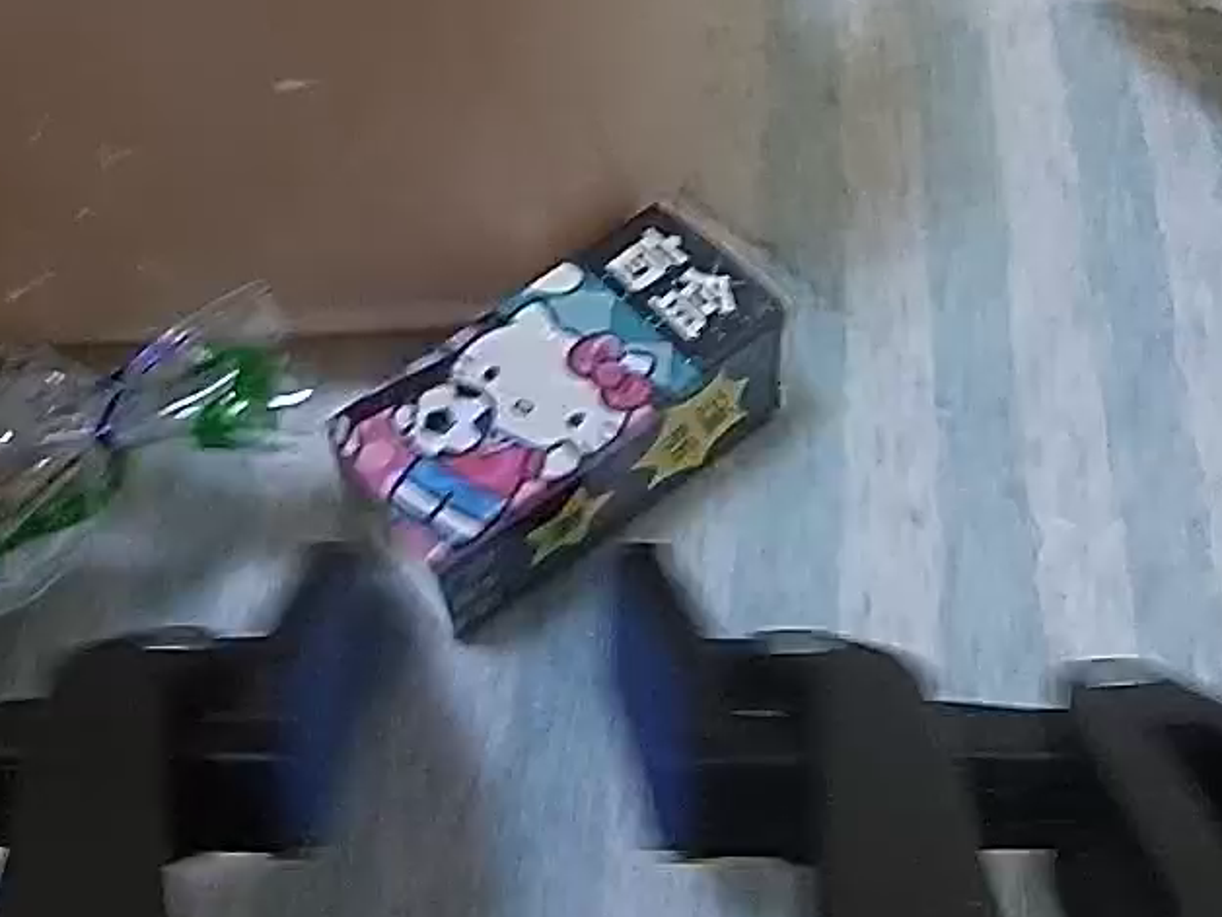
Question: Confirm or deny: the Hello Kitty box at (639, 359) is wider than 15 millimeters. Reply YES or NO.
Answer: YES

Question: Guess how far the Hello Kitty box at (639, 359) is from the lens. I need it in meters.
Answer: approx. 0.163 meters

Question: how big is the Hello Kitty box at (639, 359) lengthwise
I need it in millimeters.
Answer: approx. 52 millimeters

